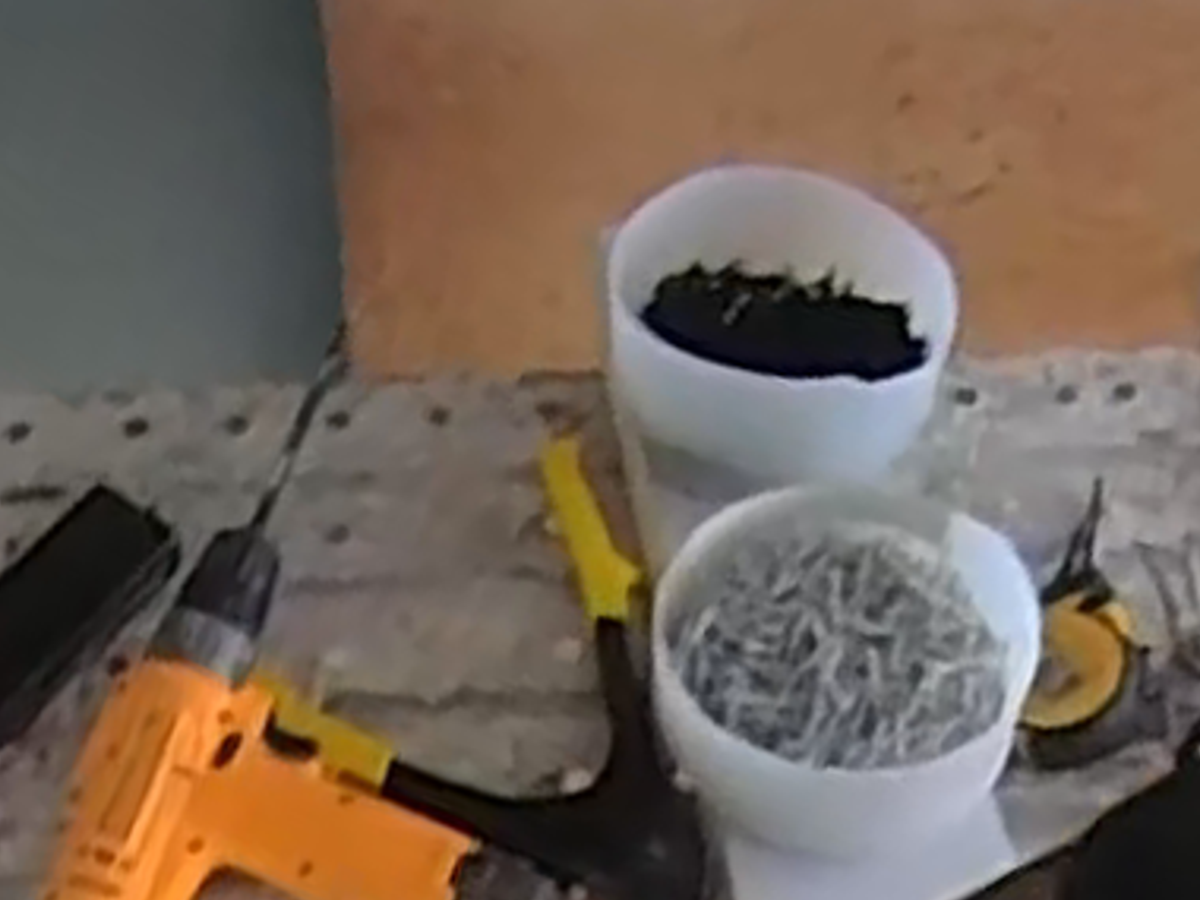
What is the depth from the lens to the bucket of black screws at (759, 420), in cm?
108.0
